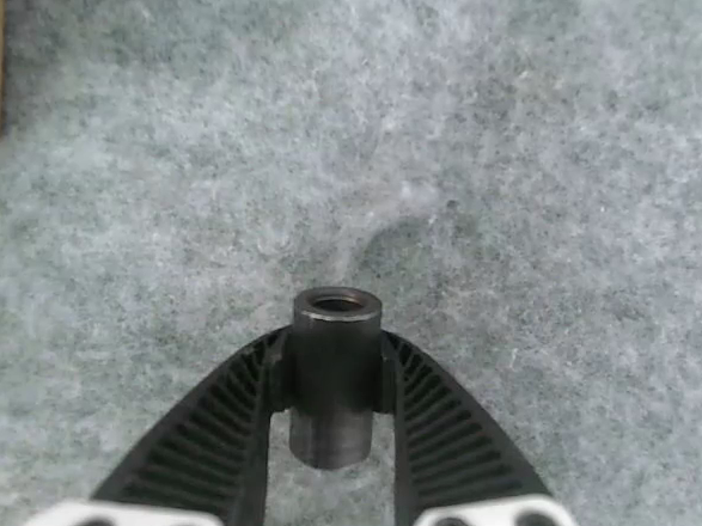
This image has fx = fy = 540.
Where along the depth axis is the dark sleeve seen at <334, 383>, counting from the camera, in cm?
11.1 centimetres from the camera.
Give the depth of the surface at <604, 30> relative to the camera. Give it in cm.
It's about 13.8 centimetres away.
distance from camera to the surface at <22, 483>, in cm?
Its depth is about 13.2 centimetres.
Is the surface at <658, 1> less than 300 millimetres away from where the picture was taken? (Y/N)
Y
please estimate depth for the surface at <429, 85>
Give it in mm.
Looks like 136 millimetres.
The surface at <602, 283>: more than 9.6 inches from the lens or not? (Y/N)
N
